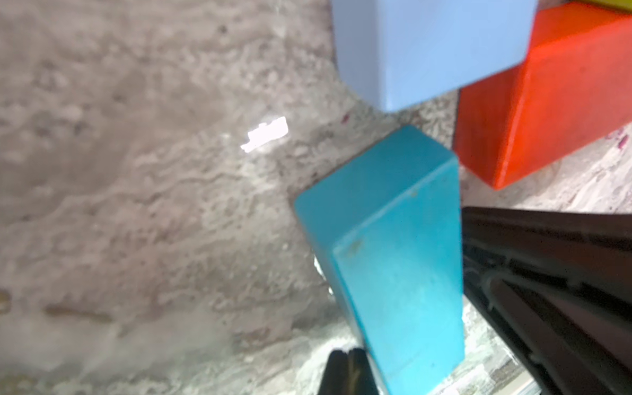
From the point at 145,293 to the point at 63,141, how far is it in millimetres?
30

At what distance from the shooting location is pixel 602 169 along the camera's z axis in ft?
0.424

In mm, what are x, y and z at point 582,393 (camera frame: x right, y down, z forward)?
(62, 42, 82)

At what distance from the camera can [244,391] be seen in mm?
100

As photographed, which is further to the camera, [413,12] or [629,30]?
[629,30]

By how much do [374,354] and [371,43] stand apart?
68 millimetres

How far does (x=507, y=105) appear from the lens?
63 mm

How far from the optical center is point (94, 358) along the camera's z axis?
0.072 m

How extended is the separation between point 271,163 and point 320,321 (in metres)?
0.051

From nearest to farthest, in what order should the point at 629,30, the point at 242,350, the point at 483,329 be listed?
1. the point at 629,30
2. the point at 242,350
3. the point at 483,329

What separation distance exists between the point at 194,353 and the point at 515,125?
0.080m

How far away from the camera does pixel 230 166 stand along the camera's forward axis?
6.1cm

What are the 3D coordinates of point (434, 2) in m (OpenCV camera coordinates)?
(0.015, -0.023, 0.042)

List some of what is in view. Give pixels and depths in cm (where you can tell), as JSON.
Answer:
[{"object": "teal block", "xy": [387, 269]}, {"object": "marbled bench", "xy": [64, 125], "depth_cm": 4.8}]

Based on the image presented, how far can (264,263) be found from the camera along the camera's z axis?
0.077m

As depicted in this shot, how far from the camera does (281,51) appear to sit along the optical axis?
53mm

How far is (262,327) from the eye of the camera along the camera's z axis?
0.089m

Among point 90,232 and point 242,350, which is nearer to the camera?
point 90,232
